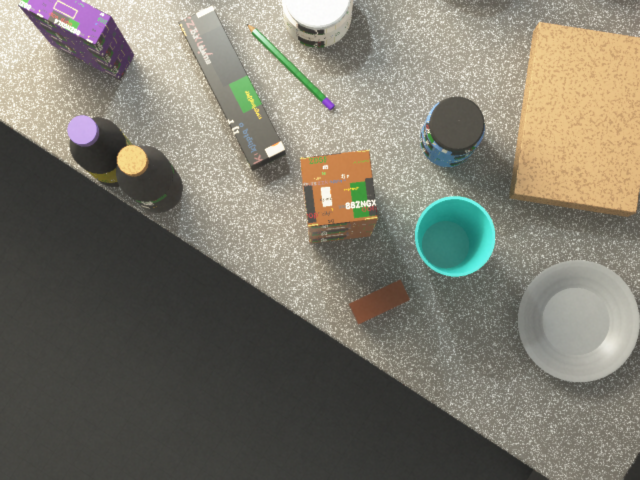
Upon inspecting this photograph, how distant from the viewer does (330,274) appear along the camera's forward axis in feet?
5.271

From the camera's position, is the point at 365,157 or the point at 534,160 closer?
the point at 365,157

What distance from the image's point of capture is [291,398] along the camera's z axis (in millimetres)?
2313

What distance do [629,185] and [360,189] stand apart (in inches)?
13.99

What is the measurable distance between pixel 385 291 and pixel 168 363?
827 mm

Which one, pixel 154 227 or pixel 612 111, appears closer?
pixel 612 111

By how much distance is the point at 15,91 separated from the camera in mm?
1625

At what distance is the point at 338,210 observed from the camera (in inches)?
55.56

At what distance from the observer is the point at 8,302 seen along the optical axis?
7.631 ft

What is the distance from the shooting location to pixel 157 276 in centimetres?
233.1

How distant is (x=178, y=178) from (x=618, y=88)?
52.6 cm

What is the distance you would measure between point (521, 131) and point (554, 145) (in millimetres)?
44

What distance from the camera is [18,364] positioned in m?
2.317

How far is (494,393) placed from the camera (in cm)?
159.5

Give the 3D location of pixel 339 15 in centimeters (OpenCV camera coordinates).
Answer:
(2.2, -25.6, 153.8)

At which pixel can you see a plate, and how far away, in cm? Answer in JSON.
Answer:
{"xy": [578, 321], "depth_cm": 159.9}

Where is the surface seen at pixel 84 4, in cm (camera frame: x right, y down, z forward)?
(-25.3, -25.3, 144.4)

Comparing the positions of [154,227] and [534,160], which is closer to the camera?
[534,160]
